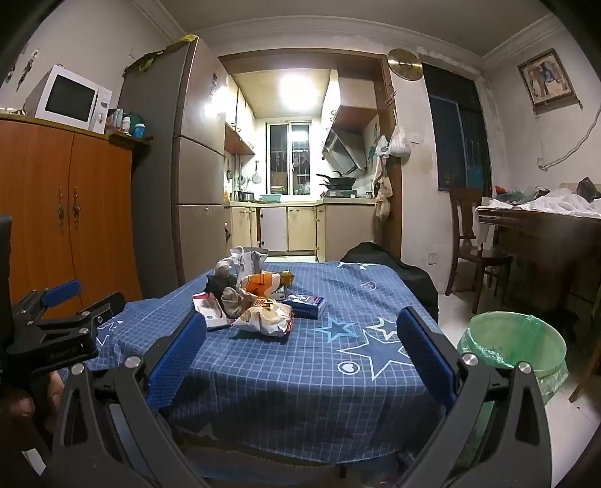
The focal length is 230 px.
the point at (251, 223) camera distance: 2.78 m
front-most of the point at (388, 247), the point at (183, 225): the point at (183, 225)
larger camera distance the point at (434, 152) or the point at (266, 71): the point at (266, 71)
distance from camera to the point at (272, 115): 3.41 m
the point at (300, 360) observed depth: 0.28 m
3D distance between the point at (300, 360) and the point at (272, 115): 3.97 m
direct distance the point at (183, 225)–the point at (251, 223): 1.74 m
